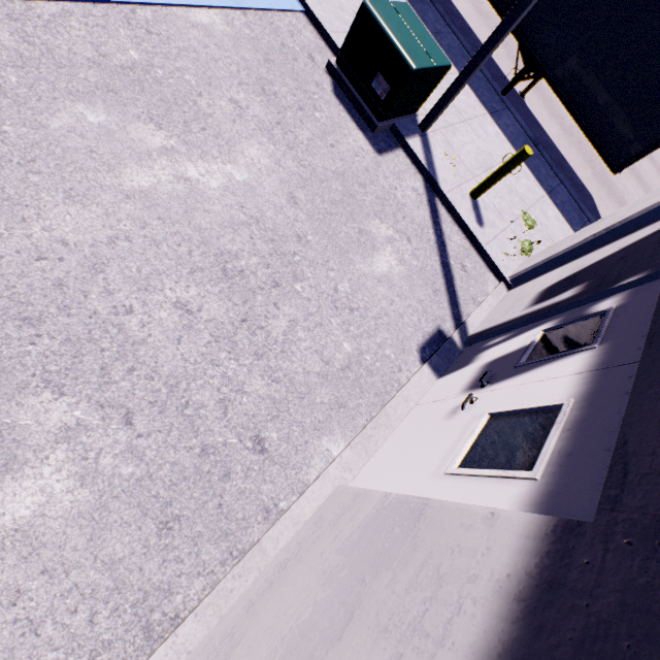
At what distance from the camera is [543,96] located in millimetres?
11516

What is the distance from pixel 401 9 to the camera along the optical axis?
18.4ft

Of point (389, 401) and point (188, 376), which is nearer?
point (188, 376)

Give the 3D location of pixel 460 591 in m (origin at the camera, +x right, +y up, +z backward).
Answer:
(0.65, -1.30, -1.64)

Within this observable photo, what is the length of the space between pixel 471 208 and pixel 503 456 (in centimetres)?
544

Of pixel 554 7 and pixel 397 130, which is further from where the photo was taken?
pixel 554 7

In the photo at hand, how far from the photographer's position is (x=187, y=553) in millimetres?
2867

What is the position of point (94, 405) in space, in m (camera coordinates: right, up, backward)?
(-2.08, -0.67, -2.91)

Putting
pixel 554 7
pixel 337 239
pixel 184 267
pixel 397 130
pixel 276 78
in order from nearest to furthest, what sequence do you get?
pixel 184 267 → pixel 337 239 → pixel 276 78 → pixel 397 130 → pixel 554 7

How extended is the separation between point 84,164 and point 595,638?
5162 mm

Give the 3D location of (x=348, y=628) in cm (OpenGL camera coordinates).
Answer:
(10, -169, -187)

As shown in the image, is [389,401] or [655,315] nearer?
[655,315]

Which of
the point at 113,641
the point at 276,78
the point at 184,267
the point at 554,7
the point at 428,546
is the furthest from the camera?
the point at 554,7

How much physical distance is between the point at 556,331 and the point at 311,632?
12.0 ft

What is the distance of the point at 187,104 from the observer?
173 inches

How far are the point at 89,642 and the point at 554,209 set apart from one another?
35.3ft

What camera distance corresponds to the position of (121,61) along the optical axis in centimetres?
416

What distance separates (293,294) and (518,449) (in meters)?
2.88

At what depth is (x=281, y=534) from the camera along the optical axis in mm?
3195

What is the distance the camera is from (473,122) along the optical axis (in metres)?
7.78

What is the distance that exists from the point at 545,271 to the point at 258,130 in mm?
5261

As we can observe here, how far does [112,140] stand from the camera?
377cm

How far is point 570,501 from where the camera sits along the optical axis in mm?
1774
